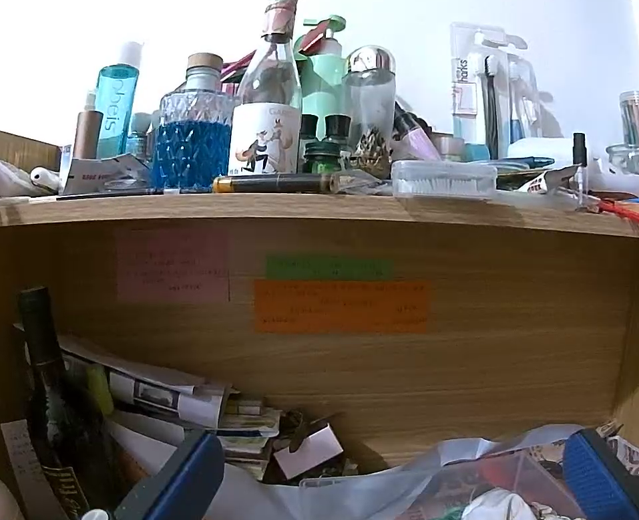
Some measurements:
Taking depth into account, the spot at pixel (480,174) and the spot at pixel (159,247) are 36.7cm apart.
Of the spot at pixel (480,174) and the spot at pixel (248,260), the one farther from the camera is the spot at pixel (248,260).
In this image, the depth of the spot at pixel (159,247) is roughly 45.9cm.
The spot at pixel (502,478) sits 39.2cm from the camera.
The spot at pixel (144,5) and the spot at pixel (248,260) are 39.8cm apart.
